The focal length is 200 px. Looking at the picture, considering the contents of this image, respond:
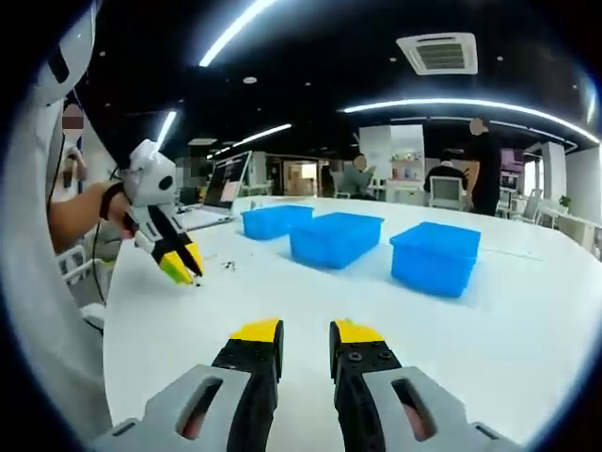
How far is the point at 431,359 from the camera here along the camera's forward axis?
0.110 metres

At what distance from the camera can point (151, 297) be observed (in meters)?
0.196

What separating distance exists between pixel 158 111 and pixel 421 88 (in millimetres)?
4983

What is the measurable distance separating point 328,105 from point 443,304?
4229mm

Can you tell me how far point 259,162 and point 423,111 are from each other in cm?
407.0

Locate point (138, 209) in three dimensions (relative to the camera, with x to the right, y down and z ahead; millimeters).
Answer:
(-220, -24, 192)

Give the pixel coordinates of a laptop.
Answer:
[218, 193]

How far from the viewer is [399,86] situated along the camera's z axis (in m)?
2.398

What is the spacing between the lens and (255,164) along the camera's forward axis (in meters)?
4.580

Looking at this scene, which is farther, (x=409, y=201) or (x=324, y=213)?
(x=409, y=201)

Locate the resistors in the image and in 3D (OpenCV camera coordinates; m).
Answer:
(225,266), at (-0.132, 0.065, 0.303)

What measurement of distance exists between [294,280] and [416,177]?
3910mm

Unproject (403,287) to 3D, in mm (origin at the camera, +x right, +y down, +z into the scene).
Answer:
(125, 77, 225)

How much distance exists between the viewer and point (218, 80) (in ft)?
7.689

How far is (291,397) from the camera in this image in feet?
0.313

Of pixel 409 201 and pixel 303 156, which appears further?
pixel 303 156

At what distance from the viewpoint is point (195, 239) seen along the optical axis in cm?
45.5

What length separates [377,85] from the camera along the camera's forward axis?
8.245 feet
